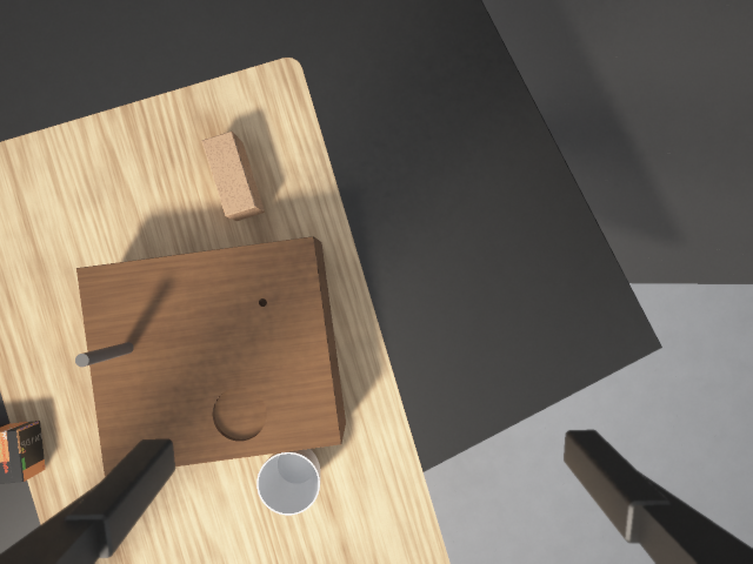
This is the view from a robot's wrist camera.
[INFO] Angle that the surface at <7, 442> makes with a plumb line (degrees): 90 deg
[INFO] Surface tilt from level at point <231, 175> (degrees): 0 deg
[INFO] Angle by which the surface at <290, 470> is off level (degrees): 0 deg
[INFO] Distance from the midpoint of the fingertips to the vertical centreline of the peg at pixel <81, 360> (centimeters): 20 cm
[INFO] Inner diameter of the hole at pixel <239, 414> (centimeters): 4 cm
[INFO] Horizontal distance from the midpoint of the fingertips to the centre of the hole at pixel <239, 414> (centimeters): 13 cm
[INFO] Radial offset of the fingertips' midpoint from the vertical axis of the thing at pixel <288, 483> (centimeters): 15 cm
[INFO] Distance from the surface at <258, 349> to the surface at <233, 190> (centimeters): 14 cm
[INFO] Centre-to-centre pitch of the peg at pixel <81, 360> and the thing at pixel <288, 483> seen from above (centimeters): 17 cm
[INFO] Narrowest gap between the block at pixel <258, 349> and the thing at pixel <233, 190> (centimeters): 3 cm
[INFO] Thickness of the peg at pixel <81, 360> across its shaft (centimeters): 1 cm
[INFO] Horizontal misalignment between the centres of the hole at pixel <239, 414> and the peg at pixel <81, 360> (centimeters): 11 cm
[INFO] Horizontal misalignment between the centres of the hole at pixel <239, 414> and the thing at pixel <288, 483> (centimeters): 7 cm
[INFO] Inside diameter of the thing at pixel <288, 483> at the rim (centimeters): 5 cm
